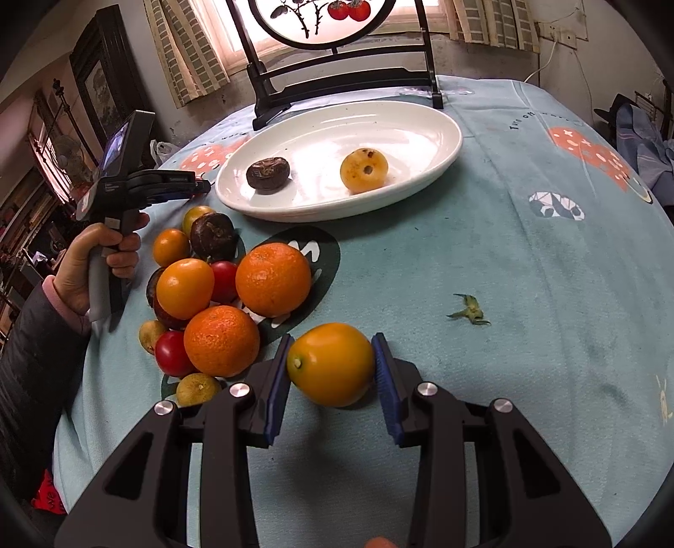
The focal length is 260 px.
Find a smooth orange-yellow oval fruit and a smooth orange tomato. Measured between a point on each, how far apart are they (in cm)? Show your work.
Smooth orange-yellow oval fruit: pixel (332, 363), depth: about 9.4 cm
Smooth orange tomato: pixel (184, 288), depth: about 13.0 cm
Gap across the image: about 8.8 cm
Depth gap = 13.0 - 9.4 = 3.6 cm
Total distance = sqrt(gap across the image^2 + depth gap^2) = sqrt(8.8^2 + 3.6^2) = 9.5 cm
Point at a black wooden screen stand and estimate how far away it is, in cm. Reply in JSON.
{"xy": [346, 76], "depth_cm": 38.8}
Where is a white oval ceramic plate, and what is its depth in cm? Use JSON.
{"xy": [417, 126], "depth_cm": 25.8}
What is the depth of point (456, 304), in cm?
13.0
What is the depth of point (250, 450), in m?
0.11
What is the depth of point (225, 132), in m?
0.50
